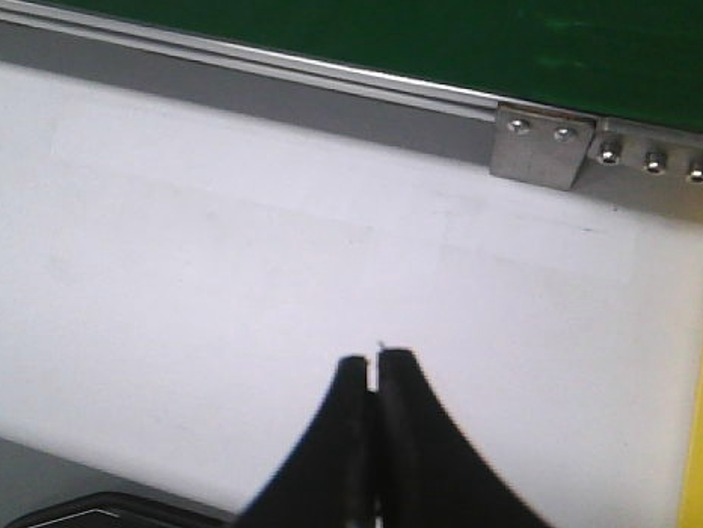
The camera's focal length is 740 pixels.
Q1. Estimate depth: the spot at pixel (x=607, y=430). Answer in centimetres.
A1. Approx. 28.4 centimetres

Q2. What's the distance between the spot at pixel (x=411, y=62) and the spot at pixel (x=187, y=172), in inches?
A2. Approx. 5.0 inches

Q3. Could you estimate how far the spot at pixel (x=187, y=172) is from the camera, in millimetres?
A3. Approx. 332 millimetres

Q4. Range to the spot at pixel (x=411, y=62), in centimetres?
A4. Approx. 25.2 centimetres

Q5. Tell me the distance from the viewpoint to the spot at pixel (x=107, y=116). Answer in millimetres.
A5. Approx. 344 millimetres

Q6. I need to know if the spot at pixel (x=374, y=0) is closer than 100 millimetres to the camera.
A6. No

